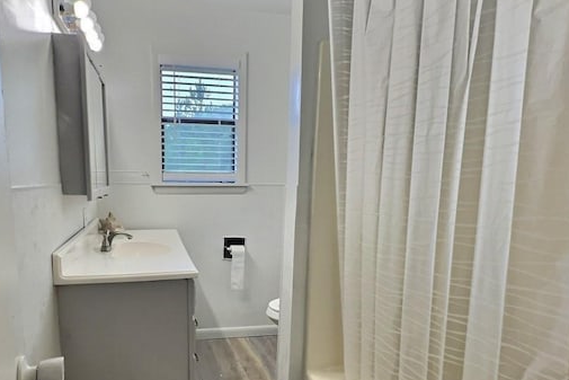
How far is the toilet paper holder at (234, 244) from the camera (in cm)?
292.6
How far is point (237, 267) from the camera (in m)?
2.896
